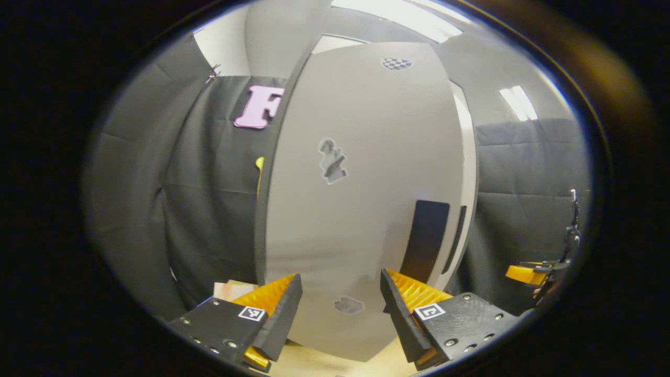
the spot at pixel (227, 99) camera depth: 68.9 cm
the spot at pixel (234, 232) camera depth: 69.7 cm
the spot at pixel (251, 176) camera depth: 74.8 cm
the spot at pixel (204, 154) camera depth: 64.3 cm
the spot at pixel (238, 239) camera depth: 70.3 cm
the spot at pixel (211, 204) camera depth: 65.3 cm
